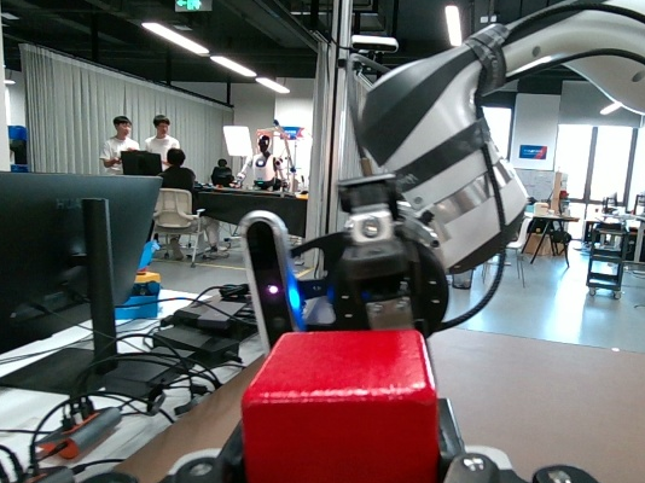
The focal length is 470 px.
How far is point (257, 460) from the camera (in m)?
0.11
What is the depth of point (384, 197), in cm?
32.3
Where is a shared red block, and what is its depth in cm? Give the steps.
Pixel: (338, 441)
Opposite edges: (243, 430), (437, 430)
Size in the image = 437 − 243 = 194 px
True size ≈ 4.7 cm
Distance from the camera = focal length × true size ÷ size in the image = 470 × 4.7 ÷ 194 = 11.4 cm
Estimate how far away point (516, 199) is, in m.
0.39
